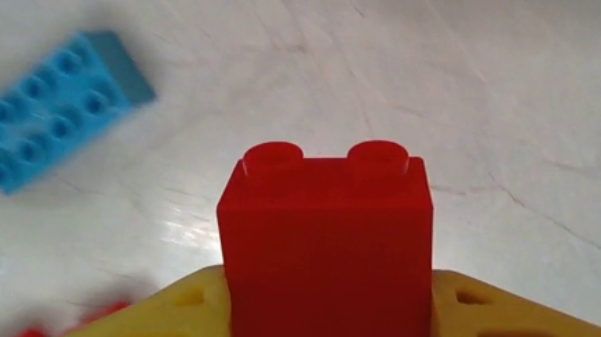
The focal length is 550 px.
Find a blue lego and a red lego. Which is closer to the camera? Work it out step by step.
Blue lego: pixel (89, 83), depth: about 18.3 cm
Red lego: pixel (324, 236), depth: about 7.9 cm
Comparison: 7.9 < 18.3
Answer: red lego
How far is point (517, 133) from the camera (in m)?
0.181
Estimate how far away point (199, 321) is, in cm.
7.3
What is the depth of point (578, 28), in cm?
17.2
